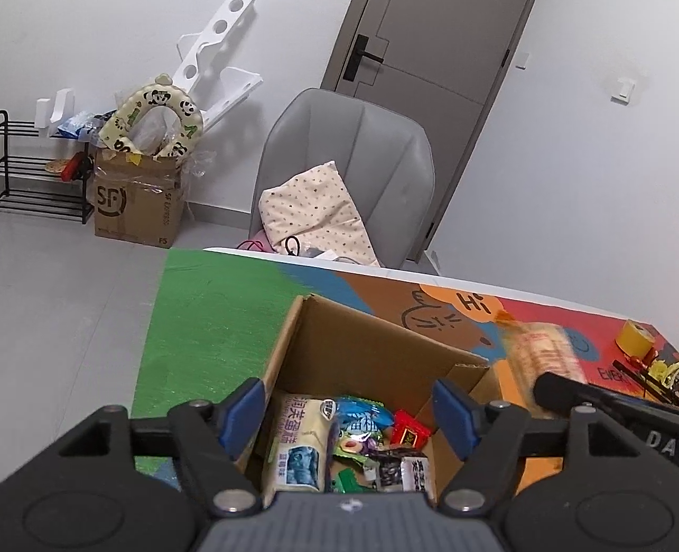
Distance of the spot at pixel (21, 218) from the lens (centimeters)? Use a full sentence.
The z-distance from the camera to the spot at pixel (21, 218) is 147.8 centimeters.
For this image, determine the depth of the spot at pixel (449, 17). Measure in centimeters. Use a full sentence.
The spot at pixel (449, 17) is at a depth of 157.3 centimeters.
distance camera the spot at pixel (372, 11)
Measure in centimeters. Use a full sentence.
From the lens, the spot at pixel (372, 11) is about 152.1 centimeters away.
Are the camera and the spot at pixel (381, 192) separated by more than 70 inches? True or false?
False
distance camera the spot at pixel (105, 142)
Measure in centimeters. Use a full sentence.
The camera is separated from the spot at pixel (105, 142) by 132.7 centimeters.
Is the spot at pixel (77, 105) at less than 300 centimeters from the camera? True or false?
True
